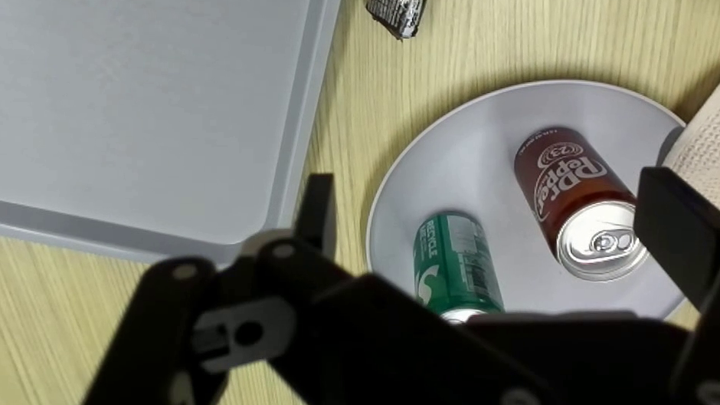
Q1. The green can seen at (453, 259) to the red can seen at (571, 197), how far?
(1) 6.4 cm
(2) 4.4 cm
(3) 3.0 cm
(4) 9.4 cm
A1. 4

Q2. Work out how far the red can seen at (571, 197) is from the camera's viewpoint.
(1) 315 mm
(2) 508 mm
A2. 1

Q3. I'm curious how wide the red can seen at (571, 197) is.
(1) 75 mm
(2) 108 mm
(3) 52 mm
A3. 3

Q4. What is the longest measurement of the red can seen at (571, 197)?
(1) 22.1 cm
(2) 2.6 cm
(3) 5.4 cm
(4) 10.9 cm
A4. 4

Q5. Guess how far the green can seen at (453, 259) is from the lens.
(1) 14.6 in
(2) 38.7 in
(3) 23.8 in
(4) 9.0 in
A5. 1

